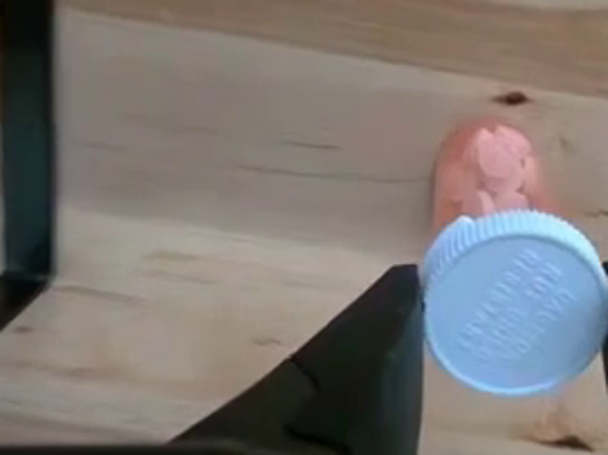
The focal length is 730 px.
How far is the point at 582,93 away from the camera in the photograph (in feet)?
0.48

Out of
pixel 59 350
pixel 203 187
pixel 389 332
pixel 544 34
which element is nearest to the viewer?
pixel 389 332

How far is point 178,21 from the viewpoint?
0.506 ft

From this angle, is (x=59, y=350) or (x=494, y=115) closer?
(x=494, y=115)

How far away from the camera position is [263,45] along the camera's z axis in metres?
0.15

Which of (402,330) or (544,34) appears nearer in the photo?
(402,330)

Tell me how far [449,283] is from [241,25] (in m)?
0.08

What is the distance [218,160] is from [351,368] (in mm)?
99

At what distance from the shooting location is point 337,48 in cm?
15.1

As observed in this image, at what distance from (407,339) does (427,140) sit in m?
0.08

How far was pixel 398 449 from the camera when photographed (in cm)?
8.1

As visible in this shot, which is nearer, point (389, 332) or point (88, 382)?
point (389, 332)

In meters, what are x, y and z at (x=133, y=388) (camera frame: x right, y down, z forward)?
(-0.040, 0.039, 0.193)

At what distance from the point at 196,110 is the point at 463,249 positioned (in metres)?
0.09

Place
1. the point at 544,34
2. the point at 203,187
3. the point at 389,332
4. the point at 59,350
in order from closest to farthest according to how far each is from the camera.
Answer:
the point at 389,332 < the point at 544,34 < the point at 203,187 < the point at 59,350

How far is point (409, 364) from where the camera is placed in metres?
0.09

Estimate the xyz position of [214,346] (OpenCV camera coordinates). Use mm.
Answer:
(-20, 28, 185)

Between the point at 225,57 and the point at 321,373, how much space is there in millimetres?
98

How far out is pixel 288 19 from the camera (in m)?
0.15

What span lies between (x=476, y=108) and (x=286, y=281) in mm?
60

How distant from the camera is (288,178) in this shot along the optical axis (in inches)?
6.47

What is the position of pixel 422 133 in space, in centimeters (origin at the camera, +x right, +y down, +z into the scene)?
(2.6, -2.0, 15.5)

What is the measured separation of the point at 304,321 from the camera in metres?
0.18
